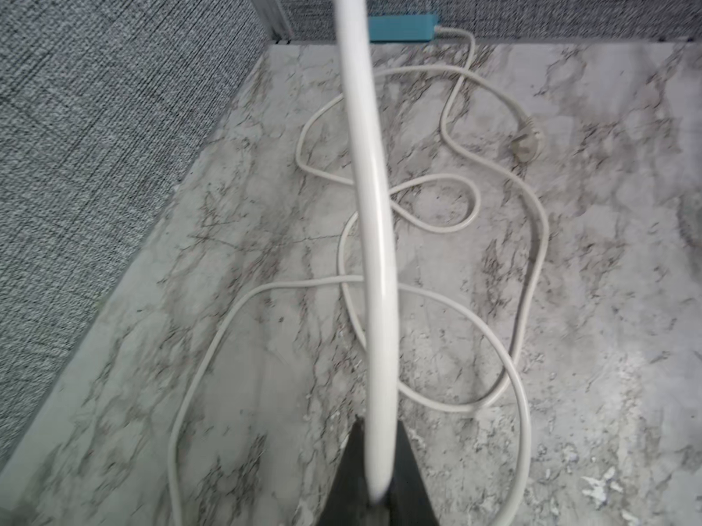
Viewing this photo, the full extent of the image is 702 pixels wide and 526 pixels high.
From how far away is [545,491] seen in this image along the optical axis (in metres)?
0.220

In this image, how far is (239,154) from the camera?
1.572ft

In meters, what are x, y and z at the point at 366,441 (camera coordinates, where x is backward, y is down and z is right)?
(-0.069, 0.040, 0.004)

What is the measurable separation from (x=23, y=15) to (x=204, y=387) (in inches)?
17.13

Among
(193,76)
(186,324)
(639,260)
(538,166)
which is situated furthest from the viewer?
(193,76)

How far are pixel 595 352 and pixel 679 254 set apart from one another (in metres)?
0.121

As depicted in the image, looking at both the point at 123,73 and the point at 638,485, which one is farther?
the point at 123,73

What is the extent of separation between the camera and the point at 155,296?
16.32 inches

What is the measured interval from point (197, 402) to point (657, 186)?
0.532 metres

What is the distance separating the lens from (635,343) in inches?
9.32

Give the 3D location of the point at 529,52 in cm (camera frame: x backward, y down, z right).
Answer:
(-39.1, -27.0, 24.6)

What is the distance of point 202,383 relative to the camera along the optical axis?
34.4 cm

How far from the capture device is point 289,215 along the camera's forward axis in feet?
1.317

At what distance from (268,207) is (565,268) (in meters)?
0.362

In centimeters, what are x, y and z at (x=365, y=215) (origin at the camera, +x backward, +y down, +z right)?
(-6.3, -0.9, 0.3)

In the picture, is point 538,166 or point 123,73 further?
point 123,73

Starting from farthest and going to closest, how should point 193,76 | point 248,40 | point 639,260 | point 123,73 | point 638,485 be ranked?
1. point 248,40
2. point 193,76
3. point 123,73
4. point 639,260
5. point 638,485

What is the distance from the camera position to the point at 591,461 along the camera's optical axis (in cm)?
21.8

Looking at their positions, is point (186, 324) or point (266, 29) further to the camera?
point (266, 29)

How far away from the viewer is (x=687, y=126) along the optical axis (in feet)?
0.963

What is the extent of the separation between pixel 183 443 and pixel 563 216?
46.1 centimetres

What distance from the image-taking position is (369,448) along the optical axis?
6.9 centimetres

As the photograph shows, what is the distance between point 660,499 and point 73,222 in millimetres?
683
